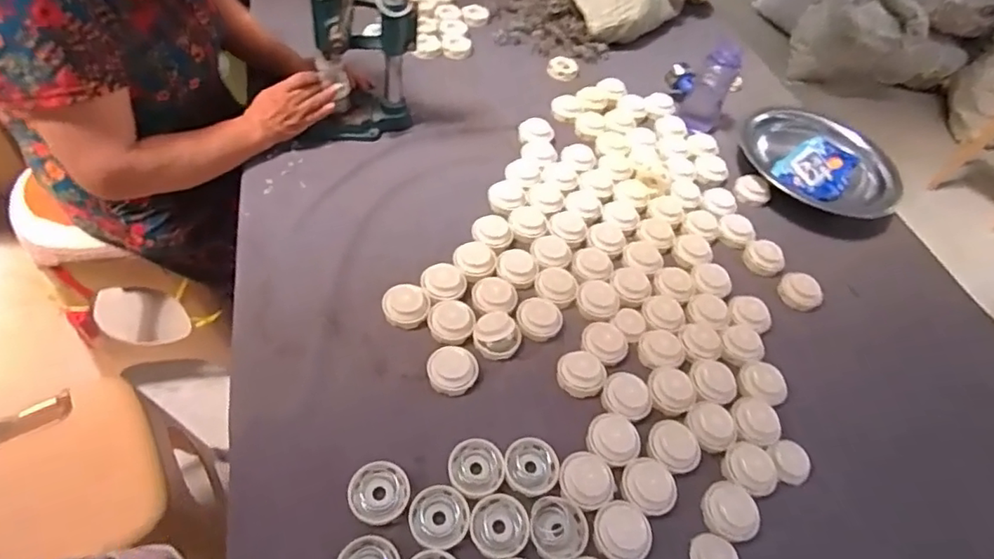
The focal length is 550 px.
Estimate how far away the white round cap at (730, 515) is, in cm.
61.8
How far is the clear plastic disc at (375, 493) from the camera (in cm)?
57.9
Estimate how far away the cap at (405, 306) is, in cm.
72.6
